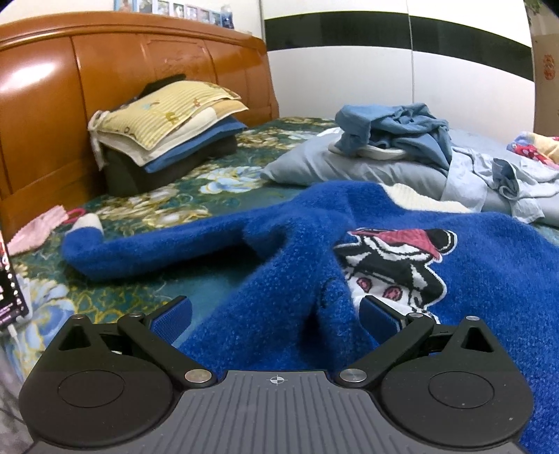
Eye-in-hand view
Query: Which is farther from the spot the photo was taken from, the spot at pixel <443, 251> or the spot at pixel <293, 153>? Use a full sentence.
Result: Between the spot at pixel <443, 251> and the spot at pixel <293, 153>, the greater distance from the camera belongs to the spot at pixel <293, 153>.
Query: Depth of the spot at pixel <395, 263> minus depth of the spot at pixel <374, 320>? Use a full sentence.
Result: The extra depth of the spot at pixel <395, 263> over the spot at pixel <374, 320> is 4.2 inches.
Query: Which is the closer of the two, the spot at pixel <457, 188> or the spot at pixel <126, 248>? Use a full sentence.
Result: Checking the spot at pixel <457, 188> against the spot at pixel <126, 248>, the one with less depth is the spot at pixel <126, 248>.
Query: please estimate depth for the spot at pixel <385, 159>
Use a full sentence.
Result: Looking through the camera, the spot at pixel <385, 159> is about 18.0 inches away.
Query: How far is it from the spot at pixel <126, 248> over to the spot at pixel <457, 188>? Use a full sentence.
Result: The real-world distance between the spot at pixel <126, 248> and the spot at pixel <457, 188> is approximately 20.8 inches.
